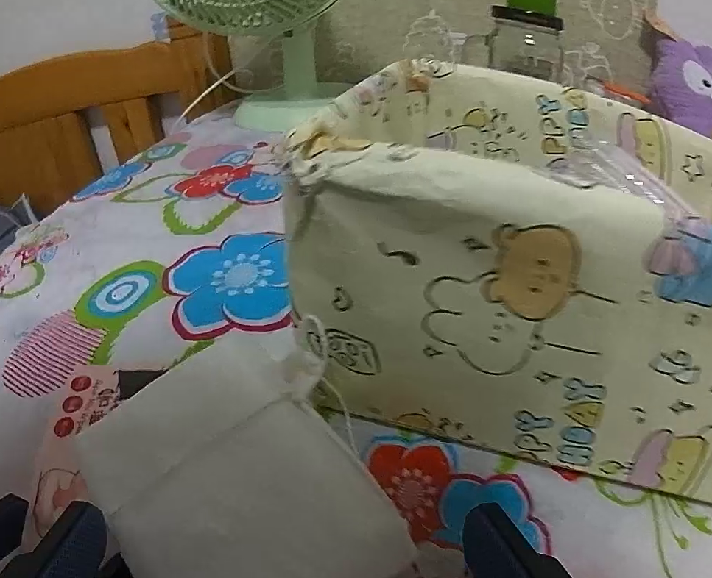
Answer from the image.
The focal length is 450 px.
**Can you estimate how far the yellow cartoon-print fabric box near (545,317) is from the white drawstring pouch near (242,524)?**
approximately 8.8 cm

**which one is more distant the yellow cartoon-print fabric box near (545,317) or point (195,324)**
point (195,324)

**Between the white drawstring pouch near (242,524) and point (462,496), which is nearer the lens?**
the white drawstring pouch near (242,524)

**What depth does the camera see point (635,475) at?**
approximately 12.2 cm

**Which is the far one, point (480,245) or point (182,227)?**
point (182,227)

**How far does the camera sit from point (619,441)?**
approximately 11.6 cm

**Distance of point (333,368) from the lens?**
approximately 13.6 cm

